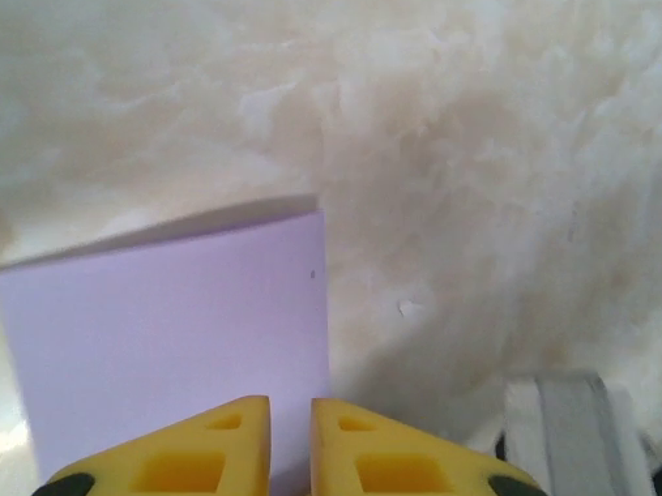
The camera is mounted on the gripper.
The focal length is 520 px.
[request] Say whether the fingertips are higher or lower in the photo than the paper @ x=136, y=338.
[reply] In the photo, the fingertips appear lower than the paper @ x=136, y=338.
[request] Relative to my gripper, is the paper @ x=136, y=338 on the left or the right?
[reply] Pretty sure it's left.
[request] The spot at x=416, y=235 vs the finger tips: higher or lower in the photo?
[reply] The spot at x=416, y=235 is higher in the photo.
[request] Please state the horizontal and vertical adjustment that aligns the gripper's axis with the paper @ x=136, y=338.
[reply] Go 1.8in to the left and 0.8in down.
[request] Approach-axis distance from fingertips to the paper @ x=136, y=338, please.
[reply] About 2.1in along the axis.
